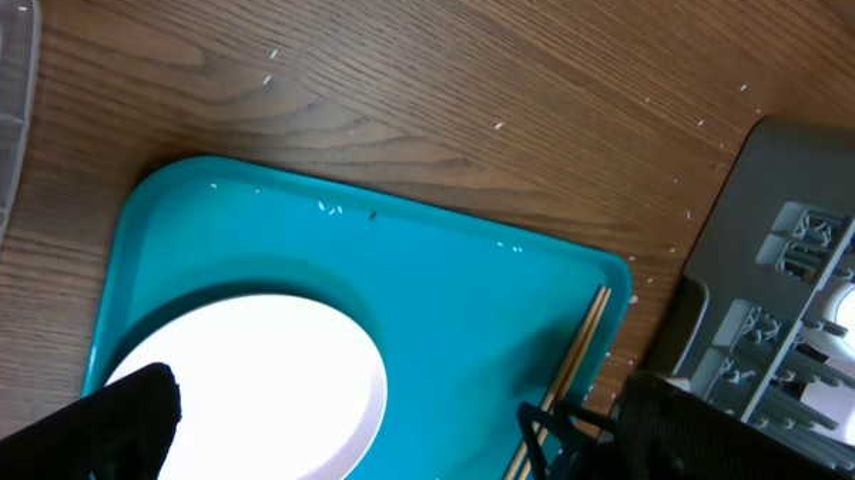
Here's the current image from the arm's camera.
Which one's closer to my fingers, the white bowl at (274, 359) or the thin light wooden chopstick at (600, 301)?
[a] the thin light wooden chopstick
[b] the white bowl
b

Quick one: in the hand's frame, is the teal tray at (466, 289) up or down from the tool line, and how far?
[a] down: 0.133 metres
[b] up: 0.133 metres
a

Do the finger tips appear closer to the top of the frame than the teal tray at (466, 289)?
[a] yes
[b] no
b

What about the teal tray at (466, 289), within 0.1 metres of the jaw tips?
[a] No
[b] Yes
a

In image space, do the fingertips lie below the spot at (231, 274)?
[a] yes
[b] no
a

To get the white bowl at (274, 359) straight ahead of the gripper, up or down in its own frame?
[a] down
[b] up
a

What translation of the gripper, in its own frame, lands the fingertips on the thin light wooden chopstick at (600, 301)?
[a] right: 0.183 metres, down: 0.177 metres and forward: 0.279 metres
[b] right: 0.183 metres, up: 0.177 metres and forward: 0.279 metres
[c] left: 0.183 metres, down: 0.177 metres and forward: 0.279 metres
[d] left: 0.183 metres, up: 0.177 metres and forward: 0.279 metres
a

